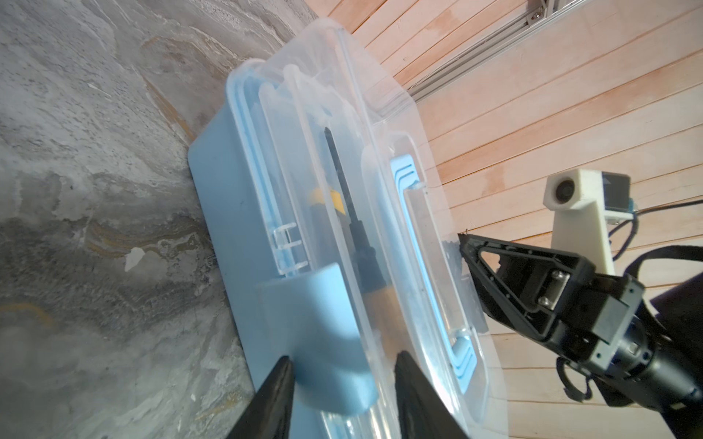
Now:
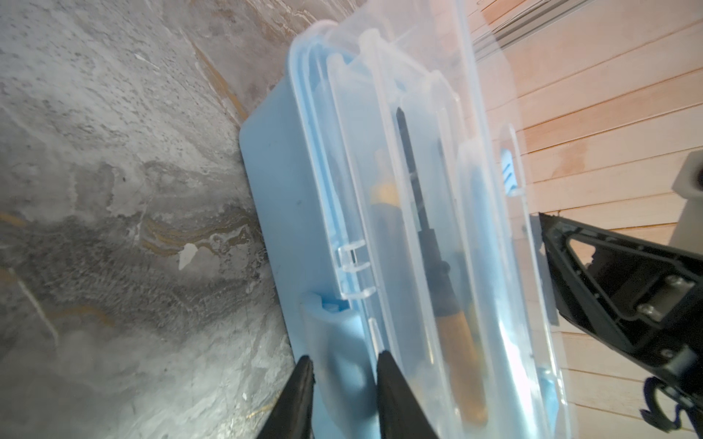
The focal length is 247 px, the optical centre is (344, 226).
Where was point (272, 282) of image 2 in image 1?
[222, 286]
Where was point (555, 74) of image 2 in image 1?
[472, 114]
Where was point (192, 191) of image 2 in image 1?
[140, 200]
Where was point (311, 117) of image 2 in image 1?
[247, 128]
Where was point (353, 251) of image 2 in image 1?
[286, 232]
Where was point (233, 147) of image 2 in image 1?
[182, 164]
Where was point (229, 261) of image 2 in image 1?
[177, 265]
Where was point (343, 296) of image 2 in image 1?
[281, 272]
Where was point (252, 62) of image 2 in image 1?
[201, 95]
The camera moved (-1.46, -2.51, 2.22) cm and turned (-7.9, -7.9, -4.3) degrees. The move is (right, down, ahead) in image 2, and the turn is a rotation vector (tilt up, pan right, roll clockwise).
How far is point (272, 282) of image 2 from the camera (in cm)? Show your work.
Same point in image 1: (222, 286)
Lens distortion: small
With the camera's turn undone = (222, 286) rotated by (7.9, 7.9, 4.3) degrees = (261, 241)
Shift in y = 241 - 282 = -41 px
Pixels from centre = 241 - 226 = 15 px
Depth = (focal length * move down - pixels from centre * move ahead) / shift = (247 * (-2.51) - 15 * 2.22) / (-41) = (-619.97 - 33.3) / (-41) = -653.27 / (-41) = 15.9 cm
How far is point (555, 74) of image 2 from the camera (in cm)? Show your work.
Same point in image 1: (472, 114)
Lens distortion: small, but non-square pixels can throw off triangulation
Estimated depth ≈ 54.3 cm
